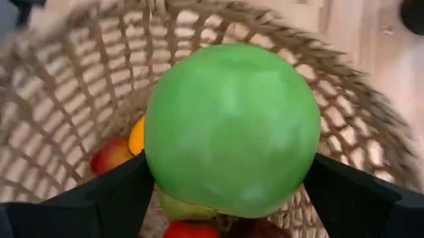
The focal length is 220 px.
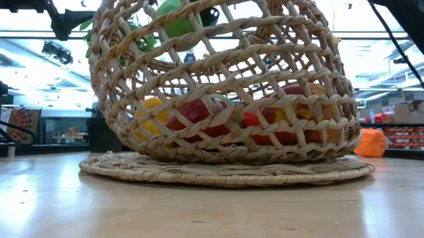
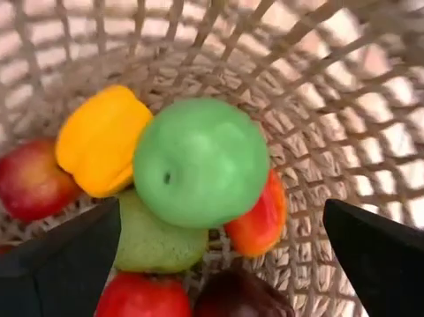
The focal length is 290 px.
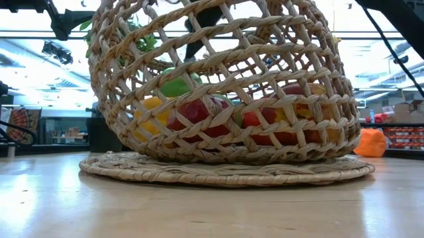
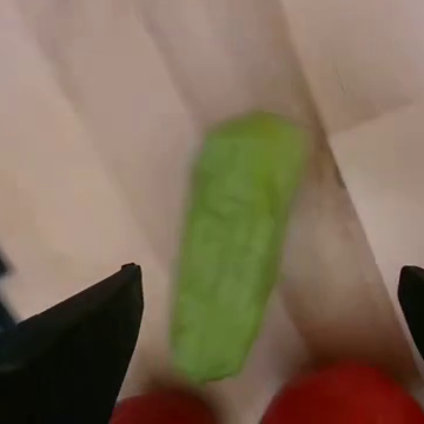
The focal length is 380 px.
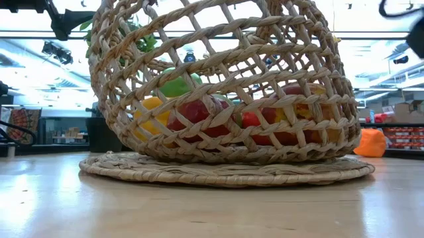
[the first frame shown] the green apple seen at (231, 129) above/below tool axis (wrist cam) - Up by 3cm.
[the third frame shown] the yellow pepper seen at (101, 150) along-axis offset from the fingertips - 9cm.
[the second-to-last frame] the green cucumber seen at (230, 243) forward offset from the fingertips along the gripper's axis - 2cm.
